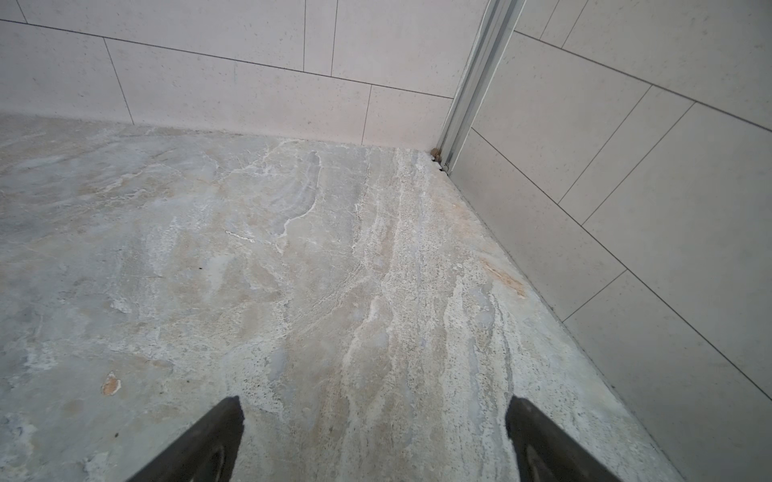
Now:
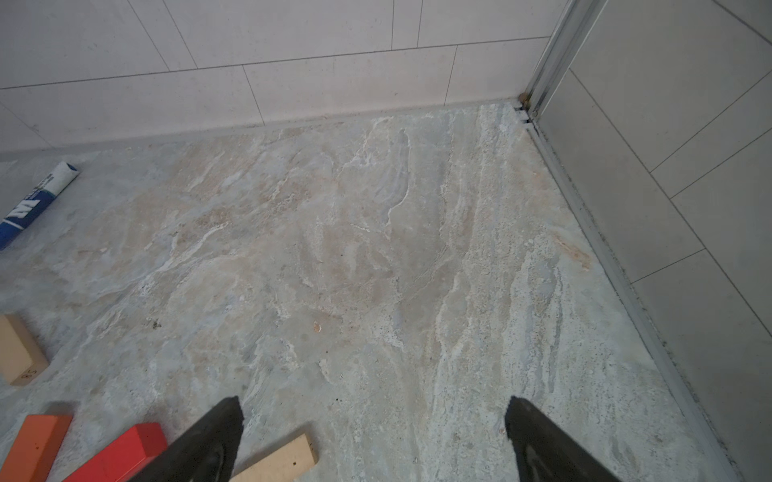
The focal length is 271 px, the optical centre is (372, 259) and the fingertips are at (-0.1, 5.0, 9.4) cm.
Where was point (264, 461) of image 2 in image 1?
out of view
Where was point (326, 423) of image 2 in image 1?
out of view
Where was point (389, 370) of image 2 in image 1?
[249, 461]
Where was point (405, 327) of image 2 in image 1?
[291, 376]
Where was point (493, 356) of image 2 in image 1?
[430, 416]
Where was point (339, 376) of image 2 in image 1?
out of view
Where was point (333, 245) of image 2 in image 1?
[190, 254]
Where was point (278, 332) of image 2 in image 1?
[8, 400]
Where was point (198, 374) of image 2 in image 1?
out of view
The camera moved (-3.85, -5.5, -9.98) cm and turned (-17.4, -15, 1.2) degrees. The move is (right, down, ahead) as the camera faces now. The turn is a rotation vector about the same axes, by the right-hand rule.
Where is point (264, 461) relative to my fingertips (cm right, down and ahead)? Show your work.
Match in image 1: out of view, so can't triangulate
Estimated depth ≈ 24.1 cm
Right of the camera ≈ -9.5 cm
Down from the camera ≈ 16.8 cm
From the fingertips = (right, down, depth) − fingertips = (-9.5, 16.8, 24.1) − (-0.1, 5.0, 9.4) = (-9.4, 11.8, 14.7) cm
Between the fingers? no
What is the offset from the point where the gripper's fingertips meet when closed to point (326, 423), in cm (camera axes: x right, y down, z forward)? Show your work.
Match in image 1: out of view, so can't triangulate
Estimated depth ≈ 25.5 cm
Right of the camera ≈ -4.3 cm
Down from the camera ≈ 14.4 cm
From the fingertips = (right, down, depth) − fingertips = (-4.3, 14.4, 25.5) − (-0.1, 5.0, 9.4) = (-4.2, 9.4, 16.1) cm
Between the fingers? no
